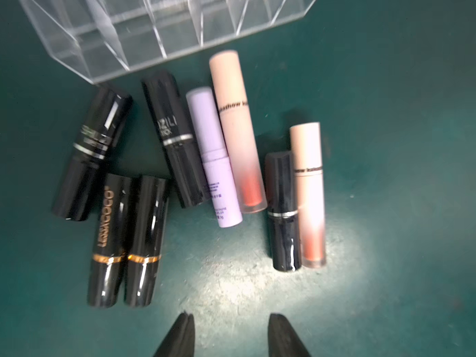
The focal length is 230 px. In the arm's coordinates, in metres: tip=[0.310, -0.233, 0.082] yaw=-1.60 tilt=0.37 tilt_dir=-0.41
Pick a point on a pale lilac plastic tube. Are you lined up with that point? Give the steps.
Pale lilac plastic tube: at (203, 109)
Where the gripper would land: (217, 258)
Error right in the picture ≈ -0.009 m
Error up in the picture ≈ 0.095 m
Picture right, in the arm's axes = (cos(yaw), sin(yaw)) = (cos(-1.60), sin(-1.60)) = (-0.029, -1.000)
Picture up, in the arm's axes = (-sin(yaw), cos(yaw)) = (1.000, -0.029)
Move = error right * picture right + error up * picture up = -0.009 * (-0.029, -1.000) + 0.095 * (1.000, -0.029) = (0.095, 0.006) m
New position = tip + move = (0.310, -0.233) + (0.095, 0.006) = (0.405, -0.227) m
Distance to move = sqrt(0.095^2 + 0.006^2) = 0.095 m
Lined up (within 0.02 m)? 0.095 >= 0.02, so no
